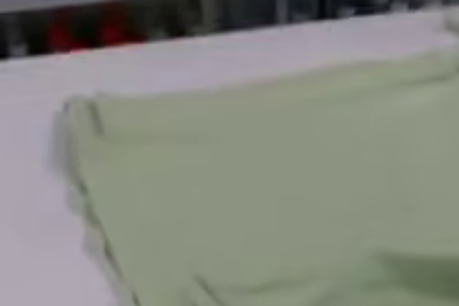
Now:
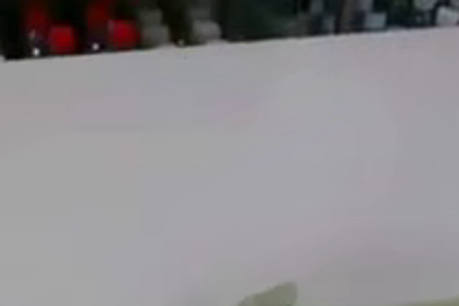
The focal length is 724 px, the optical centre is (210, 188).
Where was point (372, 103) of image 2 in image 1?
[284, 72]
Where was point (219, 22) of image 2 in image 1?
hidden
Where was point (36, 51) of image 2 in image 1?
hidden
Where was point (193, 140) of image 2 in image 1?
[151, 100]
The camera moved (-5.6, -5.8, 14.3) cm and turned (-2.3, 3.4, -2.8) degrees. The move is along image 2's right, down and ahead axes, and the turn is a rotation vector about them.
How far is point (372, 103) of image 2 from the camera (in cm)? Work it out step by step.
In image 1: (284, 72)
Lens distortion: small
Without the rotation = (284, 72) rotated by (2.3, -3.4, 2.8) degrees = (247, 45)
Parallax in x = 247 - 372 = -125 px
Pixels from centre = 247 - 210 = 37 px
Depth = (focal length * move right - pixels from centre * move ahead) / parallax = (724 * (-5.6) - 37 * 14.3) / (-125) = (-4054.4 - 529.1) / (-125) = -4583.5 / (-125) = 36.7 cm
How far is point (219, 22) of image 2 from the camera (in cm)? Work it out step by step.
In image 1: hidden, so can't triangulate
Depth ~ 104.7 cm
